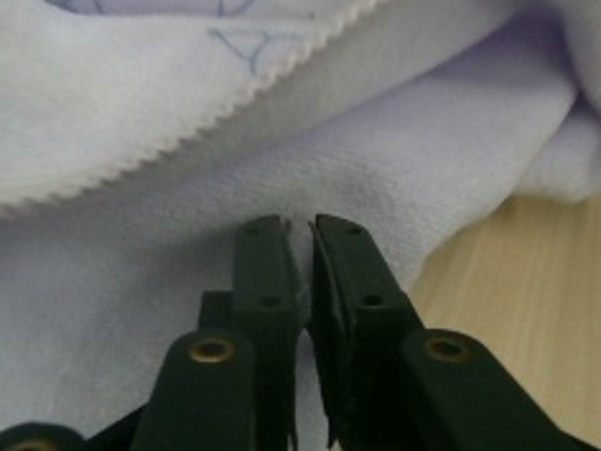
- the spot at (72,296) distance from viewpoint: 108 mm
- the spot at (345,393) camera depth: 79 mm
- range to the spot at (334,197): 129 mm
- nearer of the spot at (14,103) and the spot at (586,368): the spot at (14,103)
